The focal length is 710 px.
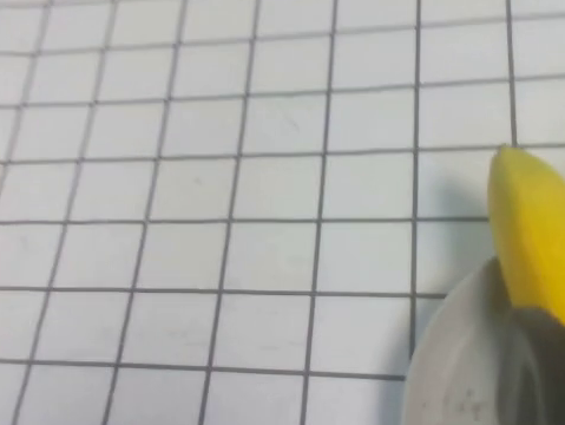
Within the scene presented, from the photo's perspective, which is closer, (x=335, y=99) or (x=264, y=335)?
(x=264, y=335)

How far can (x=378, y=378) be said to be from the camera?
333mm

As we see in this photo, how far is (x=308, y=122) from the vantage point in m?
0.411

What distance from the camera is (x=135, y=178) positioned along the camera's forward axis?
0.427 m

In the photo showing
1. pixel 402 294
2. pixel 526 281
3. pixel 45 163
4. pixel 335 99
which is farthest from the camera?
pixel 45 163

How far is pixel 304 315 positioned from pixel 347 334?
0.079 ft

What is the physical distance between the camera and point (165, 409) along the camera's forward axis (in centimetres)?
35.5

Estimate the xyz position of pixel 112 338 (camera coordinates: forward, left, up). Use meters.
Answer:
(0.381, 0.090, -0.067)

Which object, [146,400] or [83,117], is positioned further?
[83,117]

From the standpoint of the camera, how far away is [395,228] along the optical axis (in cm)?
36.7

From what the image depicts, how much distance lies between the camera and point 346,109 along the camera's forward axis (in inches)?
16.06

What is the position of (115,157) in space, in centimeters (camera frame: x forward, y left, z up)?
(43.9, 10.2, 3.3)

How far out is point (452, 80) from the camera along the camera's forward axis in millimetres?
397

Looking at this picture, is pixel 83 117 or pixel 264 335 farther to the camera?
pixel 83 117

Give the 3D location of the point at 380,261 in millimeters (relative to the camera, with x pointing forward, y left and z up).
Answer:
(360, -50, -25)

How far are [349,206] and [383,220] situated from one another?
21 mm

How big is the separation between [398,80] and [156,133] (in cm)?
14.8

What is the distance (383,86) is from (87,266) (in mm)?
196

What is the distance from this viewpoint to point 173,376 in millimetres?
361

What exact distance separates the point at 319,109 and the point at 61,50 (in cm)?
19.6

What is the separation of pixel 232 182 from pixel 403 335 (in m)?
0.133

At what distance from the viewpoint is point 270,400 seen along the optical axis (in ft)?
1.125

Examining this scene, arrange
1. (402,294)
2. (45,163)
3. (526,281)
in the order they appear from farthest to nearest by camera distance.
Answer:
(45,163), (402,294), (526,281)
